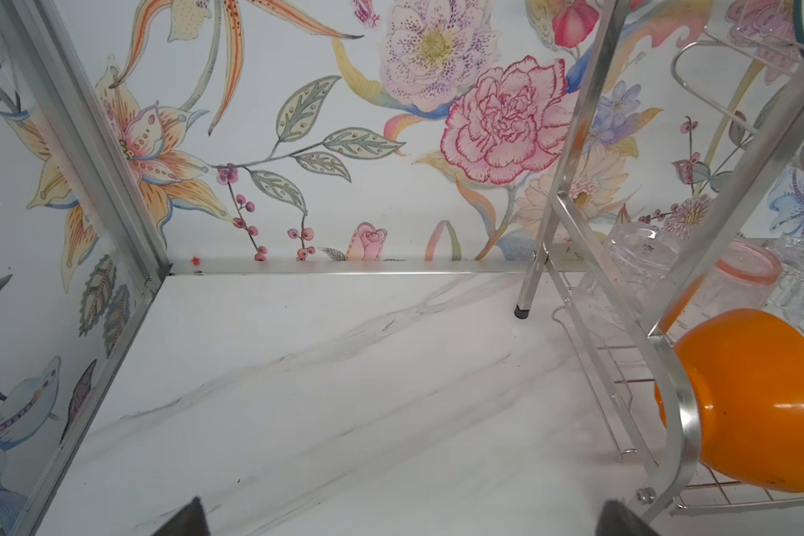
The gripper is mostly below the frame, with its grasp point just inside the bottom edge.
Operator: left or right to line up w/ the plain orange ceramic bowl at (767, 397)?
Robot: Right
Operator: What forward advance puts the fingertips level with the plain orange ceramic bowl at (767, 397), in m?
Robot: Approx. 0.127 meters
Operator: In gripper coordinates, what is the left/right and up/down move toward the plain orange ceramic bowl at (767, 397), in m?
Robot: Right 0.225 meters; down 0.070 meters
